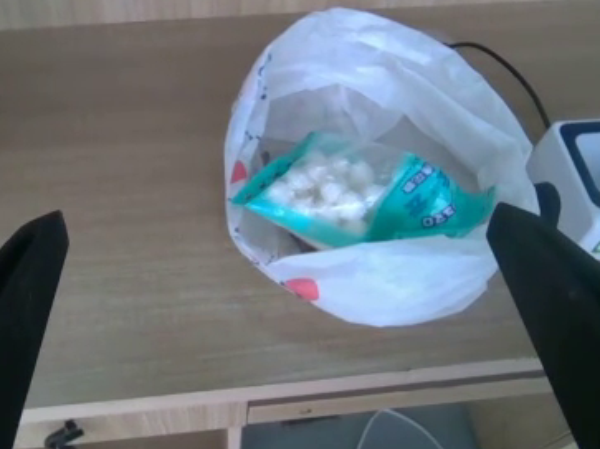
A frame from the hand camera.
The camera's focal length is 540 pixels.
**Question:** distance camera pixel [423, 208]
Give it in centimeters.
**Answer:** Estimated at 45.1 cm.

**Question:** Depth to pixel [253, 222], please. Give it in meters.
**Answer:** Roughly 0.435 m from the viewpoint.

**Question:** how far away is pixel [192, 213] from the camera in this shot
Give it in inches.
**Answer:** Estimated at 19.0 in.

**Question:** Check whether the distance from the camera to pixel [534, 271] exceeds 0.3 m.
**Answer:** no

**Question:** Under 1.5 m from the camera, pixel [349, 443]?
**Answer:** yes

